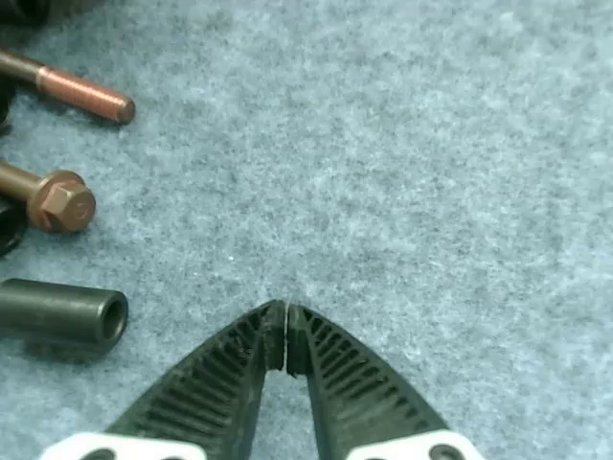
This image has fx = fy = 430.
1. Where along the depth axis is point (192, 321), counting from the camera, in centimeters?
about 13.5 cm
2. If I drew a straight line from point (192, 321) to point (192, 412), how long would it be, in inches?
about 2.1 in
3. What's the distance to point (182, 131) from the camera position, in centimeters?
about 14.5 cm
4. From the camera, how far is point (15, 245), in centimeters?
about 14.1 cm
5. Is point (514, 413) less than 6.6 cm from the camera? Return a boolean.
false
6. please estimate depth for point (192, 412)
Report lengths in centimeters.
about 8.4 cm
